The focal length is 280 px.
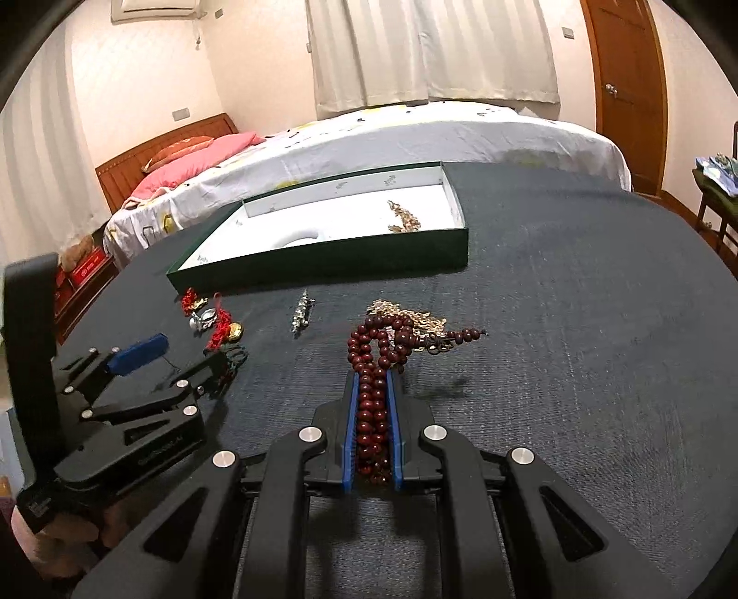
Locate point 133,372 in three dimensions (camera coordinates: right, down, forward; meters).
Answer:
(-0.244, 0.064, 0.206)

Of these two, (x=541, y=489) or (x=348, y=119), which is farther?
(x=348, y=119)

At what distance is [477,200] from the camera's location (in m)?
0.317

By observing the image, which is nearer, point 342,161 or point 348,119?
point 342,161

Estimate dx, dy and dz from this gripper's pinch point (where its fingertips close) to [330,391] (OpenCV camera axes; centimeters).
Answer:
(-2.6, 1.2, 3.1)

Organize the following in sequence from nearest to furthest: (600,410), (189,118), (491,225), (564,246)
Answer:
(600,410), (564,246), (491,225), (189,118)

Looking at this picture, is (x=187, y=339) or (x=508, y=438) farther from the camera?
(x=187, y=339)

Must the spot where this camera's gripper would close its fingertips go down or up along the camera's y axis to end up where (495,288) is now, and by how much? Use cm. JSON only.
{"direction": "up", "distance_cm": 5.3}

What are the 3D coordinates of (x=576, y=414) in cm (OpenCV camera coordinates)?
(10.7, 5.5, 11.3)

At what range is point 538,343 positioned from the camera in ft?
0.500

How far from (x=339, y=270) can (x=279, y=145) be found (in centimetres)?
89.5

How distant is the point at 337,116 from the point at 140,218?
4.860 ft

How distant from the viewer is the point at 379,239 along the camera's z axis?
0.212m

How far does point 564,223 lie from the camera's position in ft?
0.801

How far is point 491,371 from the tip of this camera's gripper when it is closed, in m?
0.068

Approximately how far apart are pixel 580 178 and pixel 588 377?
1.466 feet

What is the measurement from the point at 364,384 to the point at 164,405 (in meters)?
0.102

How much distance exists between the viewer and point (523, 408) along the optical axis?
0.411ft

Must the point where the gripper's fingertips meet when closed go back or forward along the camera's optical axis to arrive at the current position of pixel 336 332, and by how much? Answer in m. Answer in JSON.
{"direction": "forward", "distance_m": 0.066}

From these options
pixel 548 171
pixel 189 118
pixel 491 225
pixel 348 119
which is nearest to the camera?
pixel 491 225

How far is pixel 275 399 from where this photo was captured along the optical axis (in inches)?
6.38

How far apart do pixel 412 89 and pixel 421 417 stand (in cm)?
199.5

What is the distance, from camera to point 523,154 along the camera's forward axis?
18.53 inches

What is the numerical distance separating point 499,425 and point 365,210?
29.6 cm

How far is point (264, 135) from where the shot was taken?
1882mm

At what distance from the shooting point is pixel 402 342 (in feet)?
0.405

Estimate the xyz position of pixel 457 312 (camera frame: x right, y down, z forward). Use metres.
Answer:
(0.057, 0.002, 0.186)
